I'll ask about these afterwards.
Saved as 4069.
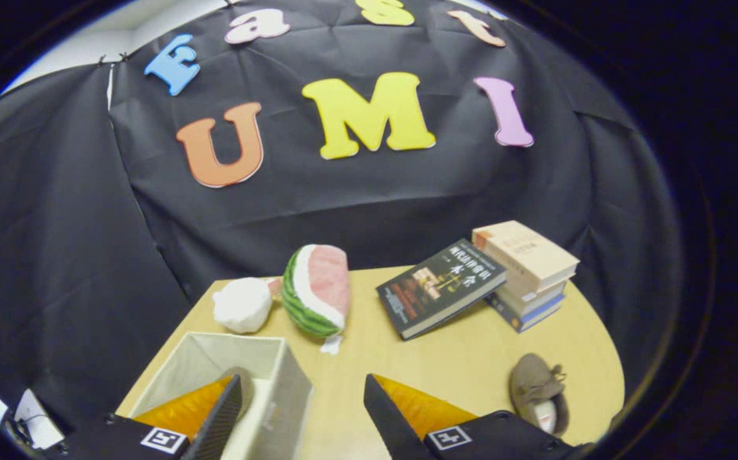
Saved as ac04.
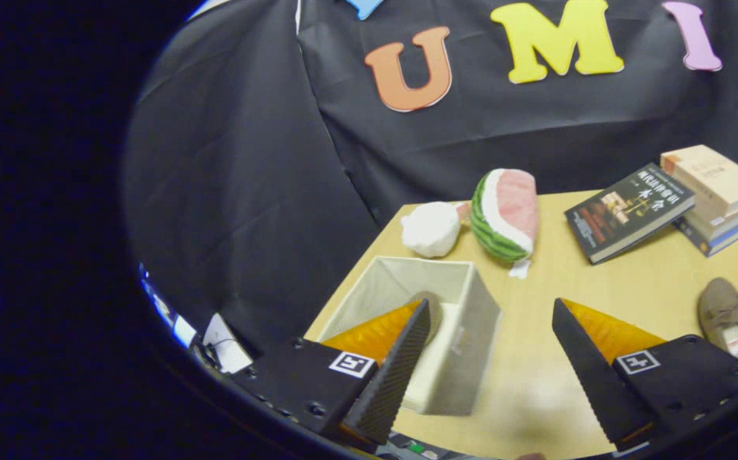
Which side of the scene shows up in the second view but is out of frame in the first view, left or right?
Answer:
left
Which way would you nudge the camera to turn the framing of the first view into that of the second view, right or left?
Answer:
left
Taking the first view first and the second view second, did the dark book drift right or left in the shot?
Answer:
right
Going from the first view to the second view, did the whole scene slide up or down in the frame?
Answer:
up
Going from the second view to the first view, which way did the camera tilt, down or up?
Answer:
up
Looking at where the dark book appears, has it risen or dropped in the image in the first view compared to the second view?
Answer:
dropped
